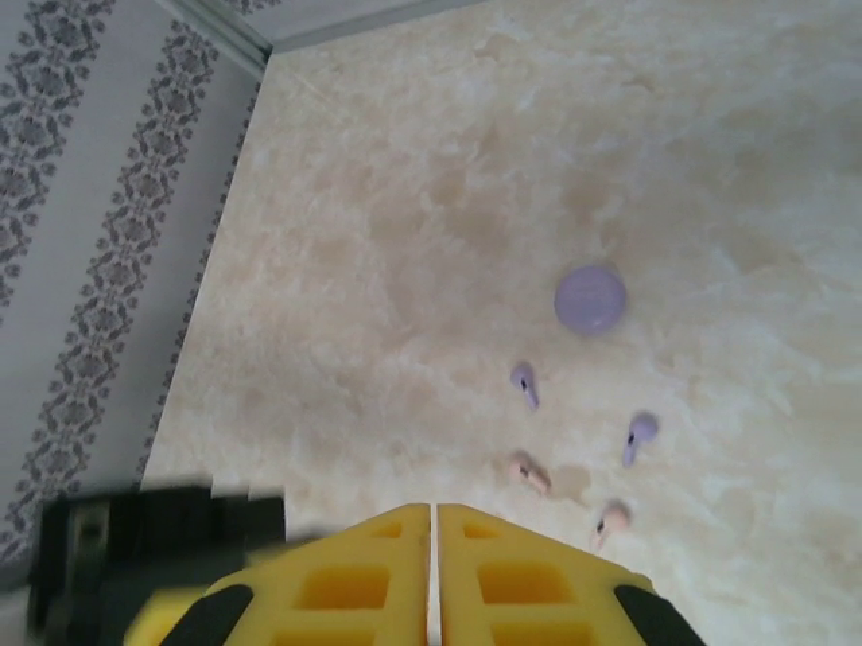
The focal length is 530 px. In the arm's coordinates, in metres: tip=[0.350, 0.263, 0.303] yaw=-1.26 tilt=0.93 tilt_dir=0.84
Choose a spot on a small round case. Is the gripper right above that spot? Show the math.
Small round case: at (590, 298)
Spot straight below the gripper: (695, 505)
Error right in the picture ~ -0.045 m
Error up in the picture ~ 0.139 m
Picture right, in the arm's axes = (cos(yaw), sin(yaw)) = (cos(-1.26), sin(-1.26)) = (0.306, -0.952)
Picture up, in the arm's axes = (-sin(yaw), cos(yaw)) = (0.952, 0.306)
Move = error right * picture right + error up * picture up = -0.045 * (0.306, -0.952) + 0.139 * (0.952, 0.306) = (0.119, 0.085) m
New position = tip + move = (0.350, 0.263) + (0.119, 0.085) = (0.469, 0.348) m
Length of the move = sqrt(0.119**2 + 0.085**2) = 0.146 m
Lined up (within 0.02 m)? 0.146 >= 0.02, so no
